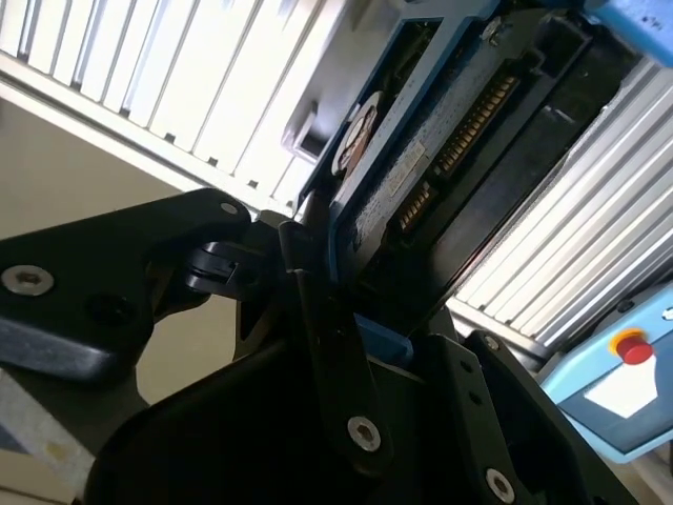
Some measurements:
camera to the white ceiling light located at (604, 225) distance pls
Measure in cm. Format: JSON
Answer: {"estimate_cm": 40.3}
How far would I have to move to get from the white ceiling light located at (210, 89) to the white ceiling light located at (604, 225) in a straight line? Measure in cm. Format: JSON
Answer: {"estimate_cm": 38.5}
